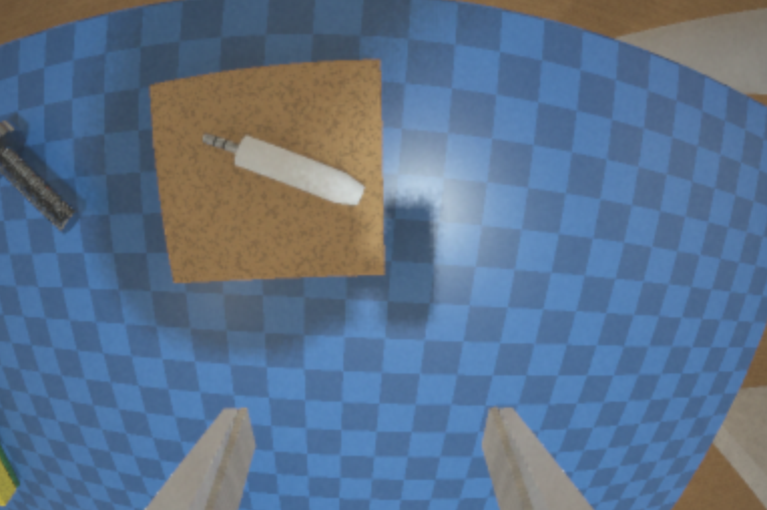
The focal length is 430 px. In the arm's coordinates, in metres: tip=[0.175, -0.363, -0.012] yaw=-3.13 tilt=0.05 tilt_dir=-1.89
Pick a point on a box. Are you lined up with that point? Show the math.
Box: at (251, 207)
Going straight down, the gripper lands at: (365, 314)
Offset right in the image ≈ -0.039 m
Offset up in the image ≈ 0.051 m
Image right, in the arm's axes = (cos(yaw), sin(yaw)) = (cos(-3.13), sin(-3.13)) = (-1.000, -0.012)
Image up, in the arm's axes = (-sin(yaw), cos(yaw)) = (0.012, -1.000)
Move = offset right · image right + offset up · image up = -0.039 · (-1.000, -0.012) + 0.051 · (0.012, -1.000) = (0.040, -0.051) m
Goal = tip + move = (0.175, -0.363) + (0.040, -0.051) = (0.215, -0.414) m
Length of the move = √(0.040² + (-0.051)²) = 0.065 m
Lined up (within 0.02 m)? 0.065 ≥ 0.02, so no
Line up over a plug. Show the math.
Plug: at (292, 169)
Going straight down, the gripper lands at: (365, 314)
Offset right in the image ≈ -0.023 m
Offset up in the image ≈ 0.064 m
Image right, in the arm's axes = (cos(yaw), sin(yaw)) = (cos(-3.13), sin(-3.13)) = (-1.000, -0.012)
Image up, in the arm's axes = (-sin(yaw), cos(yaw)) = (0.012, -1.000)
Move = offset right · image right + offset up · image up = -0.023 · (-1.000, -0.012) + 0.064 · (0.012, -1.000) = (0.024, -0.064) m
Goal = tip + move = (0.175, -0.363) + (0.024, -0.064) = (0.199, -0.427) m
Length of the move = √(0.024² + (-0.064)²) = 0.068 m
Lined up already (within 0.02 m)? 0.068 ≥ 0.02, so no
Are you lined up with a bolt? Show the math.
Bolt: at (19, 173)
Going straight down, the gripper lands at: (365, 314)
Offset right in the image ≈ -0.147 m
Offset up in the image ≈ 0.075 m
Image right, in the arm's axes = (cos(yaw), sin(yaw)) = (cos(-3.13), sin(-3.13)) = (-1.000, -0.012)
Image up, in the arm's axes = (-sin(yaw), cos(yaw)) = (0.012, -1.000)
Move = offset right · image right + offset up · image up = -0.147 · (-1.000, -0.012) + 0.075 · (0.012, -1.000) = (0.148, -0.073) m
Goal = tip + move = (0.175, -0.363) + (0.148, -0.073) = (0.323, -0.436) m
Length of the move = √(0.148² + (-0.073)²) = 0.165 m
Lined up (within 0.02 m)? 0.165 ≥ 0.02, so no
